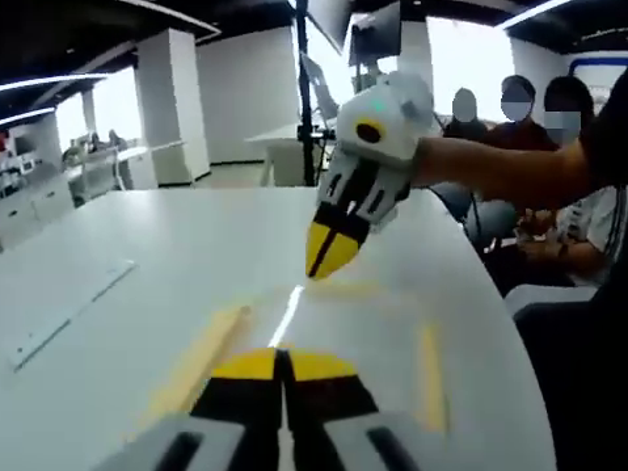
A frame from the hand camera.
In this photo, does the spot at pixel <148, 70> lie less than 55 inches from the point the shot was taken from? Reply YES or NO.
NO
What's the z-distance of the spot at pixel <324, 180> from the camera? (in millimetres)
270 millimetres
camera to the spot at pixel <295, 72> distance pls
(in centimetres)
422 centimetres
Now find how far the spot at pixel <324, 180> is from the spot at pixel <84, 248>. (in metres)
0.56 metres
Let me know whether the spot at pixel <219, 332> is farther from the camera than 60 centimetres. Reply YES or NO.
NO
